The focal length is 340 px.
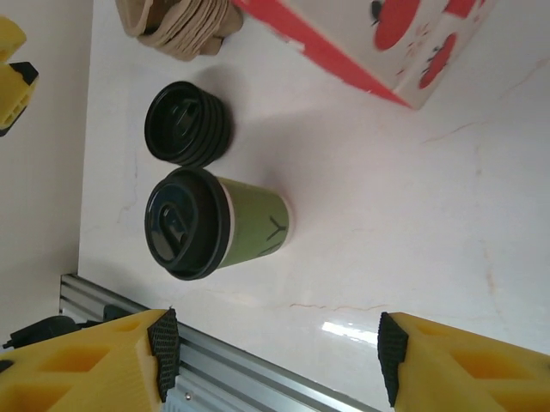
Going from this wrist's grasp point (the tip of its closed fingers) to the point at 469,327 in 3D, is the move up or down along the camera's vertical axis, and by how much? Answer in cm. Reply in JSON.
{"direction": "down", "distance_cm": 5.2}

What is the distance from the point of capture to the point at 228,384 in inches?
15.12

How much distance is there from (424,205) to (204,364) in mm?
317

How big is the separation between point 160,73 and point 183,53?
14.5 cm

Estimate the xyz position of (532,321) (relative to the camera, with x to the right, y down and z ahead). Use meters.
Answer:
(0.165, 0.073, 0.213)

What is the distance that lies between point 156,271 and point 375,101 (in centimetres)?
36.7

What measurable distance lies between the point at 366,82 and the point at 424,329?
178 mm

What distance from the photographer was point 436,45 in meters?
0.213

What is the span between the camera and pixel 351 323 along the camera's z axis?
290 mm

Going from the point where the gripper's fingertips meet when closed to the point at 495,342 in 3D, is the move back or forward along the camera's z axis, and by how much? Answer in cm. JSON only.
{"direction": "back", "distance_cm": 2.2}

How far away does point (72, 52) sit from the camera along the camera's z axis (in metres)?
0.701

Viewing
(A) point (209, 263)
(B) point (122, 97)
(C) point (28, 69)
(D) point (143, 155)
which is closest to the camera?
(A) point (209, 263)

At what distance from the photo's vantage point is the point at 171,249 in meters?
0.253

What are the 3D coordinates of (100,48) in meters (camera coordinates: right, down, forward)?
(-0.322, -0.293, 0.622)

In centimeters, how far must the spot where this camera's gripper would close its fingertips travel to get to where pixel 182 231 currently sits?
17.0

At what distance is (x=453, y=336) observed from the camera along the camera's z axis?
7.4 cm

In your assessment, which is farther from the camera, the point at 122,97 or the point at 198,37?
the point at 122,97

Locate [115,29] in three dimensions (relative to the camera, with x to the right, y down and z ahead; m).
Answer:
(-0.276, -0.309, 0.584)

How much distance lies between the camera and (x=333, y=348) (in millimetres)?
301

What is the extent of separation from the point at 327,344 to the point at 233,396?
0.149 m

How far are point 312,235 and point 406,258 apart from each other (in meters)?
0.087

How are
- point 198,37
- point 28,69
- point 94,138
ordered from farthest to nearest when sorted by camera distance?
point 94,138 > point 198,37 > point 28,69

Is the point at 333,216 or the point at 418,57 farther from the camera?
the point at 333,216

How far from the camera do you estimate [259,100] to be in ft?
1.197

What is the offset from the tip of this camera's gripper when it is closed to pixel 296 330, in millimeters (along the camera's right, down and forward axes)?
(21, 88, 233)

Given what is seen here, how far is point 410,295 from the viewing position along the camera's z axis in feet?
0.853

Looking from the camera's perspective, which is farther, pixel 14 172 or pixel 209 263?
pixel 14 172
